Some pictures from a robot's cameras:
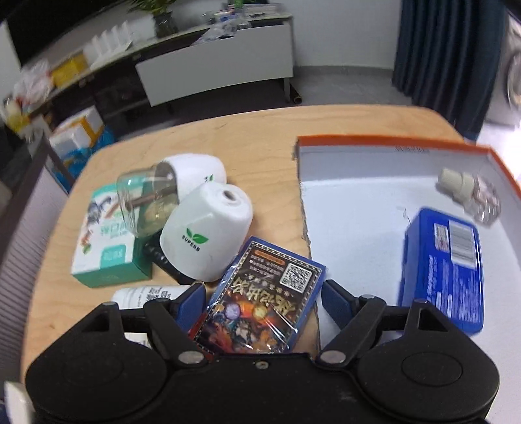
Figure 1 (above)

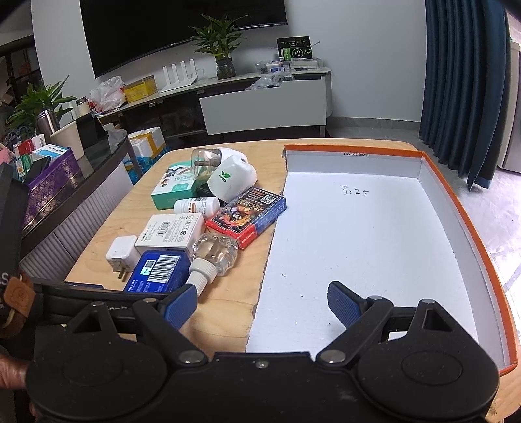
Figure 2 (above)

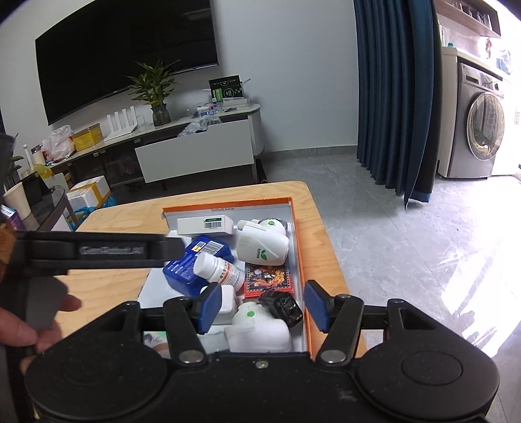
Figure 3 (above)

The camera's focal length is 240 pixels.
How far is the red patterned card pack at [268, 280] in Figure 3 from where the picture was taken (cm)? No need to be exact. 28 cm.
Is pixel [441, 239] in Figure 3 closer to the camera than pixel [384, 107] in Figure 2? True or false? True.
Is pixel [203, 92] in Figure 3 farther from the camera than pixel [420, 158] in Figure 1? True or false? True.
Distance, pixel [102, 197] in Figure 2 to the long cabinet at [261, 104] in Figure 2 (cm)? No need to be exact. 83 cm.
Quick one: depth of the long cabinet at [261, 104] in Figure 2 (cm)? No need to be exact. 104 cm.
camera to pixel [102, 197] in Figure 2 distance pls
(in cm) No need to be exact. 50 cm.
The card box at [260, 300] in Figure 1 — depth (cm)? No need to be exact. 14 cm.
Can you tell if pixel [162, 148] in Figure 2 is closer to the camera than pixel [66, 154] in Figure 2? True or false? False.
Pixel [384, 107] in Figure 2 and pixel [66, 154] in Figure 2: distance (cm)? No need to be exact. 172 cm.
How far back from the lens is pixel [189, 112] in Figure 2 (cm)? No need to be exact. 124 cm.
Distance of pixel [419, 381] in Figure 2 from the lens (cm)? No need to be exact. 4 cm.
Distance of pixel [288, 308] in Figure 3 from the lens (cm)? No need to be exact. 22 cm.
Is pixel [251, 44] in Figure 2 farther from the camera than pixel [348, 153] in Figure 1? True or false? True.
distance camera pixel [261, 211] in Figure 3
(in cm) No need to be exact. 39 cm.
